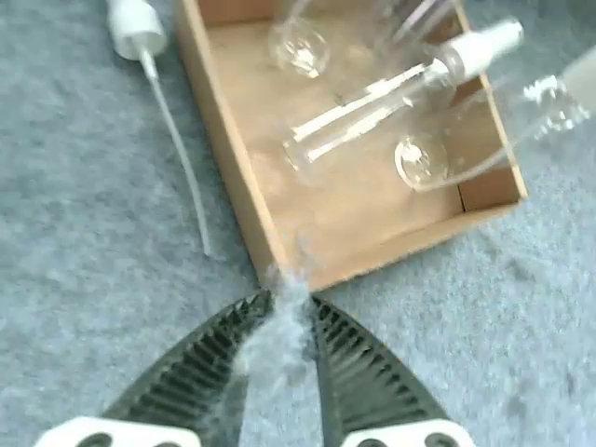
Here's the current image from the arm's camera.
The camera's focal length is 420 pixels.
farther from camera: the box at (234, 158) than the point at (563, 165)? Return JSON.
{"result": false}

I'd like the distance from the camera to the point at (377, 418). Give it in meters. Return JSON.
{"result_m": 0.083}

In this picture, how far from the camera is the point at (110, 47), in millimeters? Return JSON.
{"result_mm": 208}

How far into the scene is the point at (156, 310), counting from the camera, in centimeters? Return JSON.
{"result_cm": 19.8}

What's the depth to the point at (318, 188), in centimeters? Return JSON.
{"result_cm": 23.5}

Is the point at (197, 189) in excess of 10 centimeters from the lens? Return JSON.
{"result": true}

